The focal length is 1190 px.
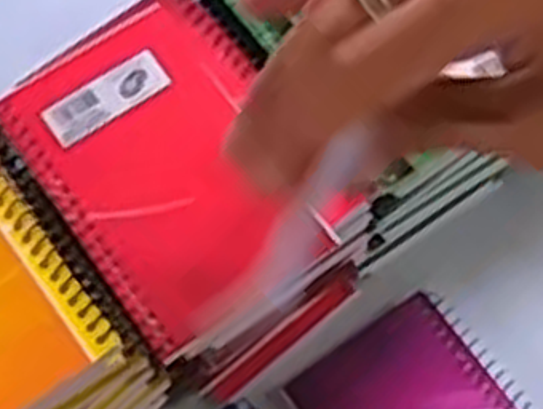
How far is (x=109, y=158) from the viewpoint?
482 millimetres

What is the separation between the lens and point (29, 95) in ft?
1.61

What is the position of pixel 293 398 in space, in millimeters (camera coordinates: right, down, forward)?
(10, 87, 532)

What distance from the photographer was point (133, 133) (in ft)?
1.59

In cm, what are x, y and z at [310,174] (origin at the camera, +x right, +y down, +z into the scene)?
(1.0, -0.7, 30.3)

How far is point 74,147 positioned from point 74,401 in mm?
101

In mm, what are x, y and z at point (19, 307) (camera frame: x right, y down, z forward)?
(-92, 38, 443)

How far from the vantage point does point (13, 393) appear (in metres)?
0.43

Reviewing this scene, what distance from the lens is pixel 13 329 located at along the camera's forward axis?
441 mm

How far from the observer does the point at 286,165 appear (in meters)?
0.30

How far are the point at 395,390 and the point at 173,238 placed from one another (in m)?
0.14

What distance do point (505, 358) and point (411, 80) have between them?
27.8cm

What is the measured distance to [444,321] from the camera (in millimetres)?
543

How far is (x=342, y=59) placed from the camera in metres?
0.29

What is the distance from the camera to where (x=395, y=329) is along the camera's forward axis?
1.790 ft
